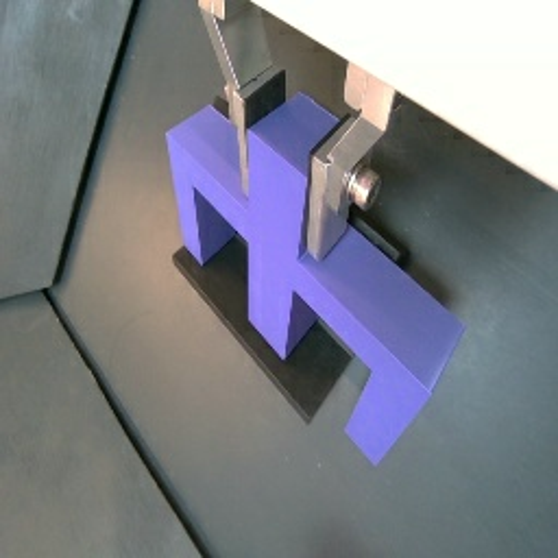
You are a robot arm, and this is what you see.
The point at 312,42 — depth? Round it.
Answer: About 21 cm.
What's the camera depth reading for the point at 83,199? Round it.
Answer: About 33 cm.
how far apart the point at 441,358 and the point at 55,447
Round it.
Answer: About 32 cm.
